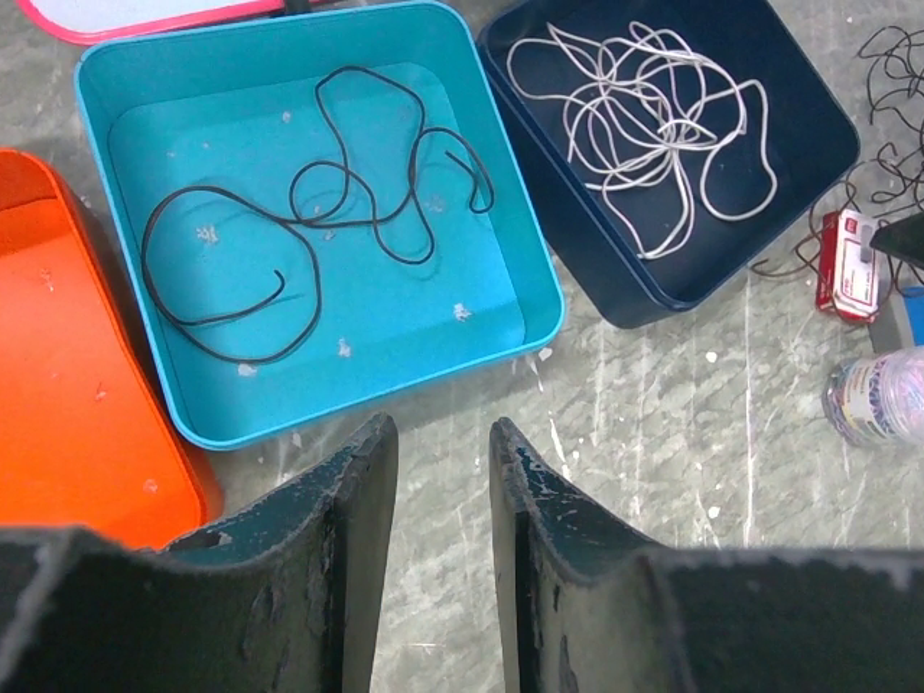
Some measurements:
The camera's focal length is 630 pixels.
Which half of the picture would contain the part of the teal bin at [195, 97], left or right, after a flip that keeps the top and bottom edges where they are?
right

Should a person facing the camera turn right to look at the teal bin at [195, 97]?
yes

